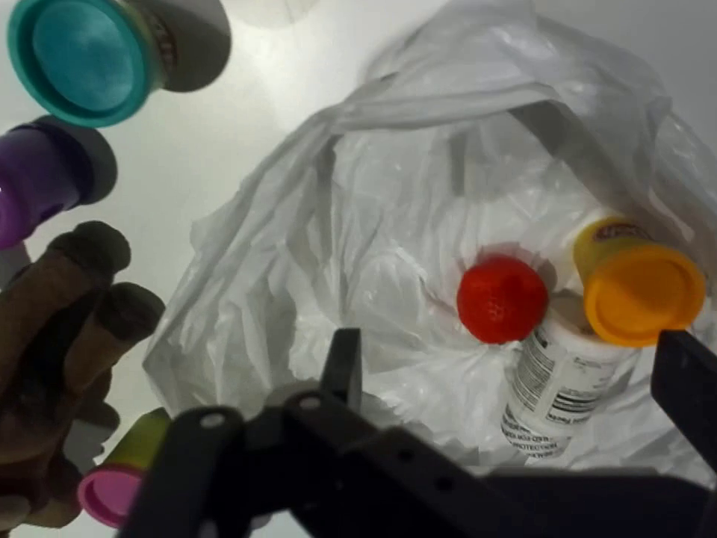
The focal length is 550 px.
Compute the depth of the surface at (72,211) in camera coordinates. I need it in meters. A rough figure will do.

Around 0.31m

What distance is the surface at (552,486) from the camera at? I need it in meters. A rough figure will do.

Around 0.09m

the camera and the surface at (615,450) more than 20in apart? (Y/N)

N

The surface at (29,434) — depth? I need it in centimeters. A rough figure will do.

Around 31cm

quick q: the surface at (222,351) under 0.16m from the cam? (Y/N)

N

